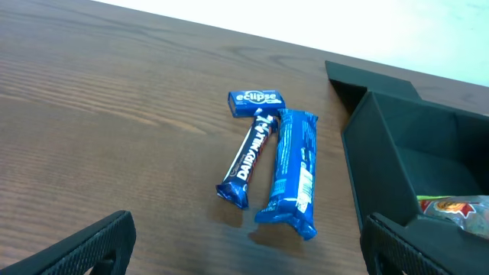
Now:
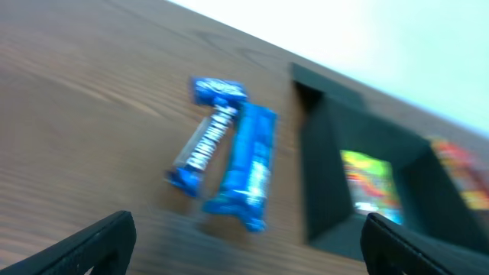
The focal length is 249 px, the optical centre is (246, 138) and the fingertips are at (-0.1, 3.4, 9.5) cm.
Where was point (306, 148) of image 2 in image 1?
[350, 148]
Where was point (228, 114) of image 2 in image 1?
[269, 124]
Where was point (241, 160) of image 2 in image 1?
[287, 168]
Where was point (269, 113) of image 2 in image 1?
[309, 116]
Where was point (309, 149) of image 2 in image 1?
[354, 148]
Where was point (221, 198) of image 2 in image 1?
[273, 208]
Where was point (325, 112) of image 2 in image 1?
[370, 108]
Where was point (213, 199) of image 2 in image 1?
[265, 210]
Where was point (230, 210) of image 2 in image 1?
[282, 219]
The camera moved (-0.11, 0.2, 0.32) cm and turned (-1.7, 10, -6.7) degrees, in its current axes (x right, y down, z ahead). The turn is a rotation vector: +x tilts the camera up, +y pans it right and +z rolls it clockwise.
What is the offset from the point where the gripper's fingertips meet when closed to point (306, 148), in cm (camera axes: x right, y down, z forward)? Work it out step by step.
Match in image 1: (350, 148)
Lens distortion: small
With the camera's turn undone = (350, 148) rotated by (1.7, -10, 6.7) degrees = (301, 149)
Shift in x = 301 - 306 = -5 px, too small to triangulate
Depth by eye ≈ 34.6 cm
Right of the camera = (x - centre x) * depth / focal length = (306 - 246) * 34.6 / 249 = 8.3 cm
Down from the camera = (y - centre y) * depth / focal length = (148 - 138) * 34.6 / 249 = 1.4 cm
From the fingertips = (right, down, depth) - fingertips = (8.3, 1.4, 34.6) - (-0.1, 3.4, 9.5) = (8.4, -2.0, 25.1) cm
Between the fingers? no
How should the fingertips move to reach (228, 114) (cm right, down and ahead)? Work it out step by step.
Match in image 1: (269, 124)
Lens distortion: small
With the camera's turn undone = (269, 124) rotated by (1.7, -10, 6.7) degrees = (227, 117)
Shift in y = 117 - 114 = 3 px, too small to triangulate
Depth by eye ≈ 31.4 cm
Right of the camera = (x - centre x) * depth / focal length = (228 - 246) * 31.4 / 249 = -2.3 cm
Down from the camera = (y - centre y) * depth / focal length = (114 - 138) * 31.4 / 249 = -3.0 cm
From the fingertips = (right, down, depth) - fingertips = (-2.3, -3.0, 31.4) - (-0.1, 3.4, 9.5) = (-2.2, -6.4, 21.9) cm
Between the fingers? no
